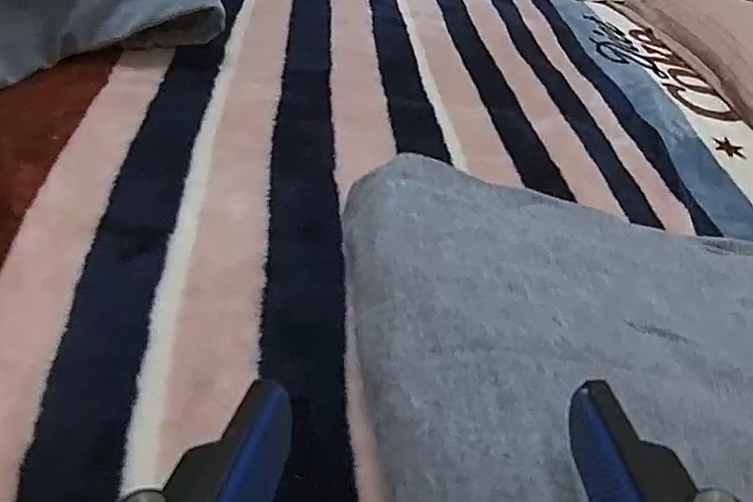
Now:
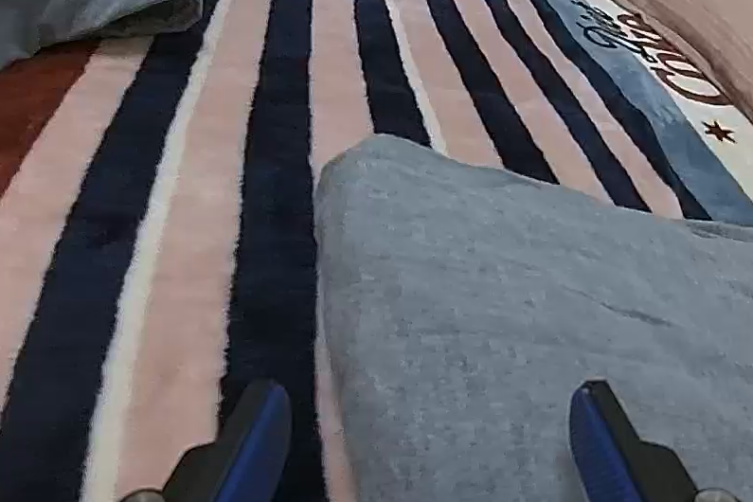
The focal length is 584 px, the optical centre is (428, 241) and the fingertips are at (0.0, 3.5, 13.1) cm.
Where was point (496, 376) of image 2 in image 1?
[526, 391]
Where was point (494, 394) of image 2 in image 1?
[525, 408]
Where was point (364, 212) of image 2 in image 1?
[395, 232]
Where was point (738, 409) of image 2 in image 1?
[752, 421]
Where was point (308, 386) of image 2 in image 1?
[336, 398]
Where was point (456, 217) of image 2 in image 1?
[483, 236]
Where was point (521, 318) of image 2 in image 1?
[548, 335]
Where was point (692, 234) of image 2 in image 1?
[706, 251]
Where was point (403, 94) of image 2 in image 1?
[422, 110]
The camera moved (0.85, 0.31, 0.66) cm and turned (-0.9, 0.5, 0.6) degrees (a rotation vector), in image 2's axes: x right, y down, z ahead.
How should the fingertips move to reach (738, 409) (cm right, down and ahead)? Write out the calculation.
Match in image 1: (752, 421)
Lens distortion: too large to triangulate
Depth: about 18.2 cm
Right of the camera: about 11.1 cm
Down from the camera: about 6.1 cm
From the fingertips = (right, down, depth) - fingertips = (11.1, 6.1, 18.2) - (0.0, 3.5, 13.1) = (11.1, 2.6, 5.1) cm
Between the fingers? no
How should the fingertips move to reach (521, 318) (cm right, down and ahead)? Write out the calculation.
Match in image 1: (548, 335)
Lens distortion: too large to triangulate
Depth: about 17.4 cm
Right of the camera = (x - centre x) * depth / focal length = (521 - 428) * 17.4 / 584 = 2.8 cm
Down from the camera = (y - centre y) * depth / focal length = (318 - 241) * 17.4 / 584 = 2.3 cm
From the fingertips = (right, down, depth) - fingertips = (2.8, 2.3, 17.4) - (0.0, 3.5, 13.1) = (2.8, -1.2, 4.3) cm
Between the fingers? no
